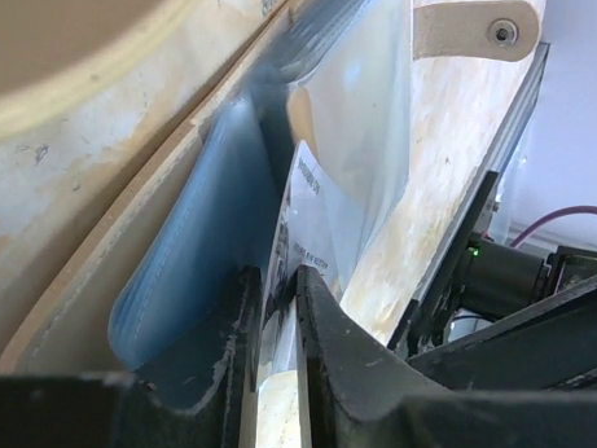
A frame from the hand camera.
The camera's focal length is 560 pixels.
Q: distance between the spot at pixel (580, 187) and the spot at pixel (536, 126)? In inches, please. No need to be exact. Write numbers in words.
four inches
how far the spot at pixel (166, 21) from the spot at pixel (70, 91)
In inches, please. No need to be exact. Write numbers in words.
one inch
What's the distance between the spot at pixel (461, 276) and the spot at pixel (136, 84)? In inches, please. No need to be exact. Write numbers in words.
fifteen inches
